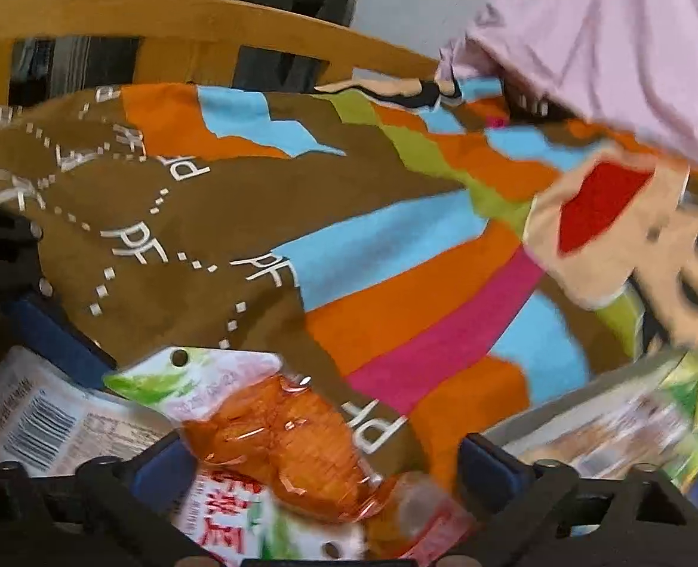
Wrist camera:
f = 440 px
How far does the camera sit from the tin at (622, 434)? 19.1 centimeters
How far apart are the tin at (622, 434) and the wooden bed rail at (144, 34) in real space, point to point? 53.6 centimeters
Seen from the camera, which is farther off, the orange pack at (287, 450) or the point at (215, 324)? the point at (215, 324)
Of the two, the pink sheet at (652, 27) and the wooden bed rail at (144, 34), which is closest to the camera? the wooden bed rail
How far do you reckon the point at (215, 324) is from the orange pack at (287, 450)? 7.3 centimeters
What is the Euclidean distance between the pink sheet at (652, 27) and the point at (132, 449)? 90.1 centimeters
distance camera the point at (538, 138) 51.7 centimeters
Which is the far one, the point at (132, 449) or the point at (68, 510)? the point at (132, 449)
